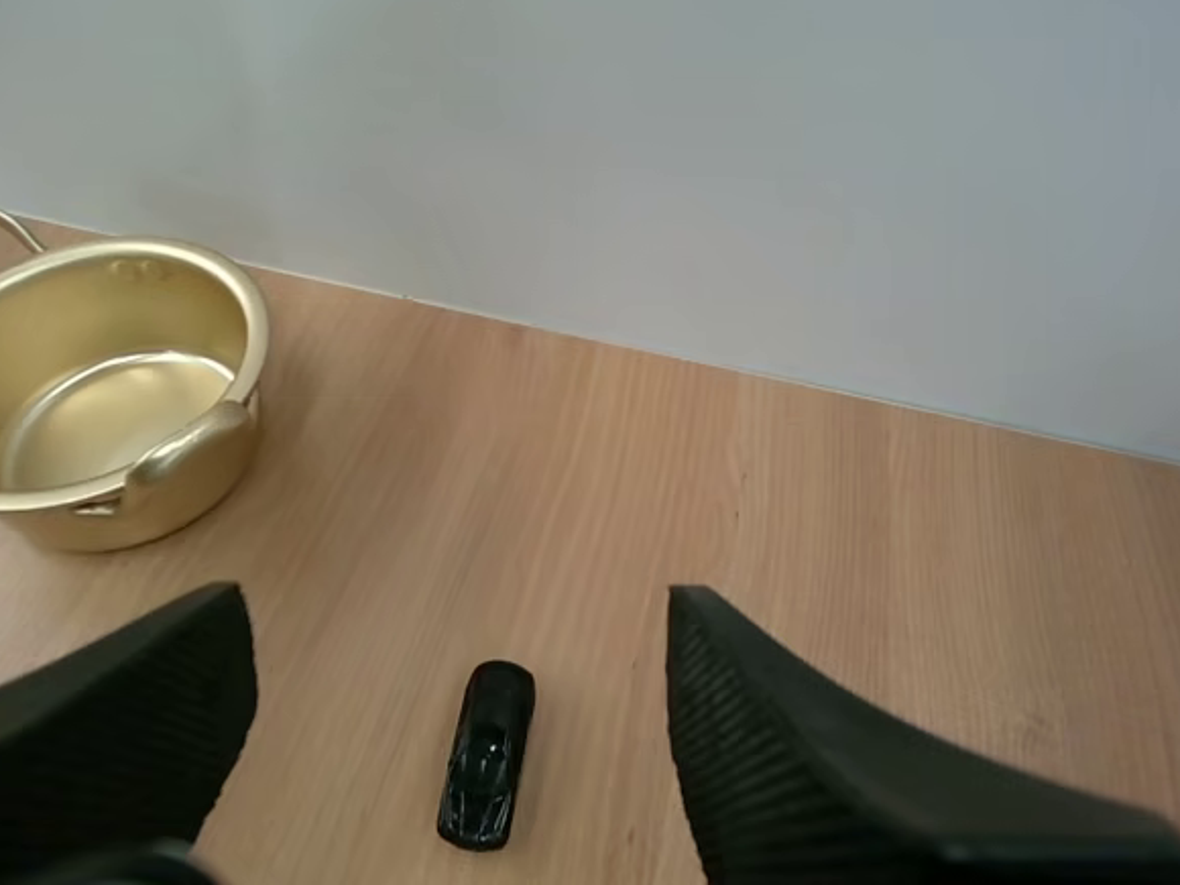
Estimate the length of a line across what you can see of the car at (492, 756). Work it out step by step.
Real size: about 2.7 cm
Endpoints: (452, 749), (522, 762)
Apparent size = sqrt((522 - 452)^2 + (762 - 749)^2) = 71 px
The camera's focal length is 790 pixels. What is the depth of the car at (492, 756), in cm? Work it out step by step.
Depth = focal length * real size / apparent size = 790 * 2.7 / 71 = 30.0 cm
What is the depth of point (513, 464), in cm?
40.4
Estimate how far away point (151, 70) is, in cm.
40.6
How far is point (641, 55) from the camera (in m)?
0.332
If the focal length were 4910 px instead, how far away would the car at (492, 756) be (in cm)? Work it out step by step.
Depth = focal length * real size / apparent size = 4910 * 2.7 / 71 = 186.7 cm
